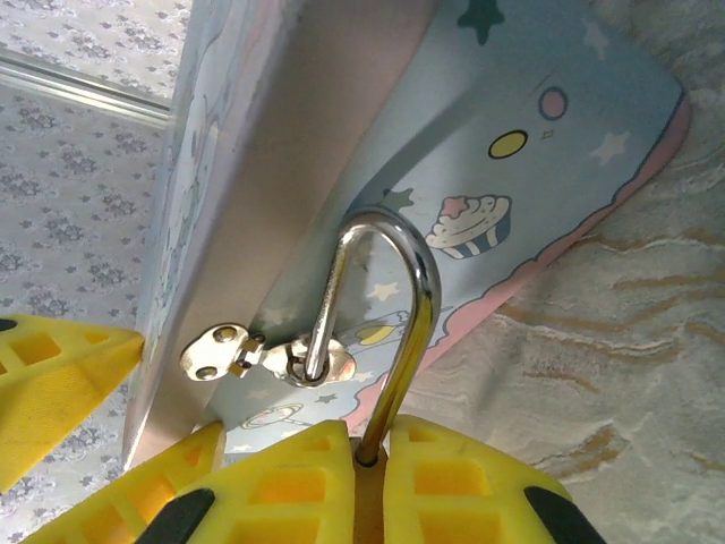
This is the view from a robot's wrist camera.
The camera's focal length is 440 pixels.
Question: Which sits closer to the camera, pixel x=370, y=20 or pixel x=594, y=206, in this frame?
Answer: Pixel x=370, y=20

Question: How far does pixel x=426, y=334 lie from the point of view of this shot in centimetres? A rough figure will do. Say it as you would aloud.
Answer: Seven centimetres

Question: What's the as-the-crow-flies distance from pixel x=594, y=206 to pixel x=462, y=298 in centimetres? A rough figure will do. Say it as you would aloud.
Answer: Three centimetres

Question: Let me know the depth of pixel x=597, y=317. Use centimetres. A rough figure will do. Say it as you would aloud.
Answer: Nine centimetres

